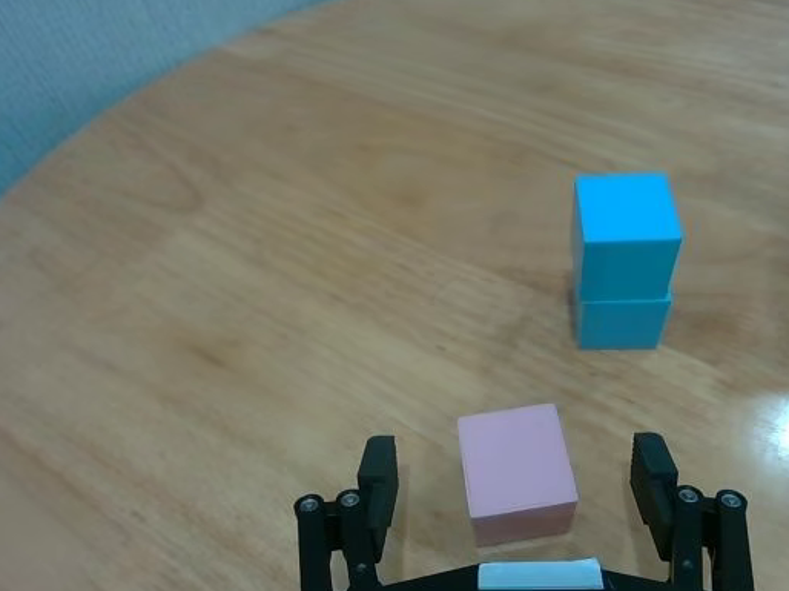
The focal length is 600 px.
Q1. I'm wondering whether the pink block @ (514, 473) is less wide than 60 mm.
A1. yes

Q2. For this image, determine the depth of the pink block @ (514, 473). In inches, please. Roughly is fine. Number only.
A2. 7

